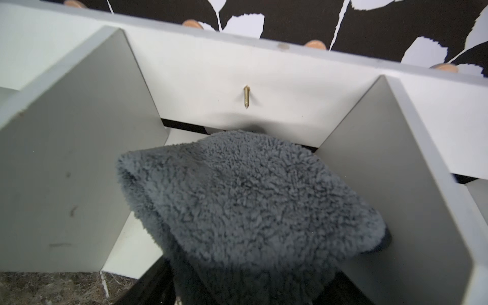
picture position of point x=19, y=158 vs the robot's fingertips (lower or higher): higher
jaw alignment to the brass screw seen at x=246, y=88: 0.1 inches right; 2.9 inches up
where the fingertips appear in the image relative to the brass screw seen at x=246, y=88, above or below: below
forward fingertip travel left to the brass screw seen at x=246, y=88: 3.1 inches
